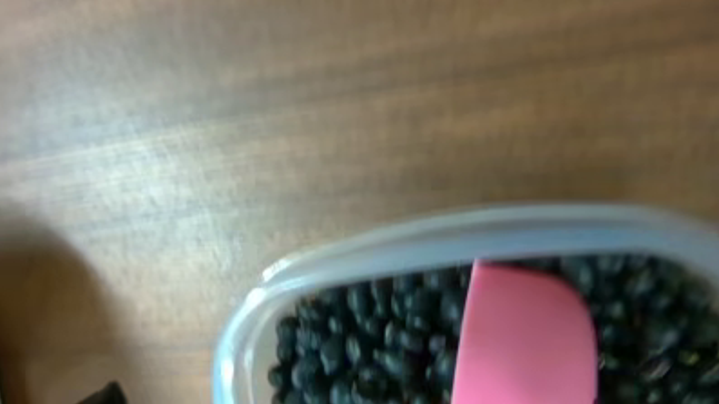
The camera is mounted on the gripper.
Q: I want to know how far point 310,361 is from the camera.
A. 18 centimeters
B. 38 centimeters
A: A
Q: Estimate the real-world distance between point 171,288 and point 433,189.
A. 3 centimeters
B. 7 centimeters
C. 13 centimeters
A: C
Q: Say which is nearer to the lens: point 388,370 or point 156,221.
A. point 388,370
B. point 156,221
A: A
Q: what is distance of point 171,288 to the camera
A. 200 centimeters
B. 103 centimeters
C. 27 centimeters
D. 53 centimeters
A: C
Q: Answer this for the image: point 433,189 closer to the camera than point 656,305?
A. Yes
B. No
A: B
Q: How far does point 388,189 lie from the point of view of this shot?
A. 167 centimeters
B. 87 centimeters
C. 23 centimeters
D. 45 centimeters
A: C
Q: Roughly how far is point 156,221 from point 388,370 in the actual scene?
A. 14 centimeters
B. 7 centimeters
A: A
